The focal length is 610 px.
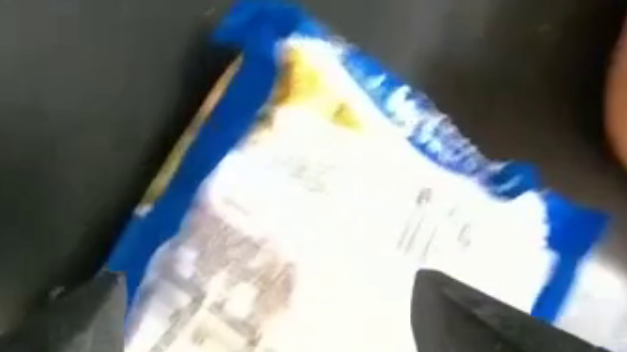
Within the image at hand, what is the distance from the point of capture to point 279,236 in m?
0.13

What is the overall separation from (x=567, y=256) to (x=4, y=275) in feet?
0.48

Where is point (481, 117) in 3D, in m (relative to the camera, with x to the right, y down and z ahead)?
(0.050, -0.018, 0.197)

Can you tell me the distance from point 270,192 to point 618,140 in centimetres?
14.1

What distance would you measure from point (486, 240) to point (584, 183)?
74 mm

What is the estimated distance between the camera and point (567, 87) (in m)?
0.21

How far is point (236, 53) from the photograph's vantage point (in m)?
0.16

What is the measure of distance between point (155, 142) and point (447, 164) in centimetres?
7.1

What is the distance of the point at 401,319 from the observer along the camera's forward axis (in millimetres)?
148

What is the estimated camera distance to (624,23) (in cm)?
22.7

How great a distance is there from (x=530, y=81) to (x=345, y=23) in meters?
0.07

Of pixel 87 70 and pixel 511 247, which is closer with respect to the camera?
pixel 87 70

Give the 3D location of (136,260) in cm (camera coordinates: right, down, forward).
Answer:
(-3.7, 1.8, 12.5)

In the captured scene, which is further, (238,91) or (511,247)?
(511,247)

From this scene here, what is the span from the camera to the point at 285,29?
0.14 meters

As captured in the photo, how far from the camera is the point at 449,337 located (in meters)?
0.10

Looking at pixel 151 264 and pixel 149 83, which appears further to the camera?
pixel 149 83

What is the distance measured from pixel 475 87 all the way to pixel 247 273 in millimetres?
102

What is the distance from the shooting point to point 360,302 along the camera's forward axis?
0.14 meters

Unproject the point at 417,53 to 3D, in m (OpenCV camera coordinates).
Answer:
(0.029, -0.035, 0.185)

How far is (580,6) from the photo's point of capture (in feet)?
0.71
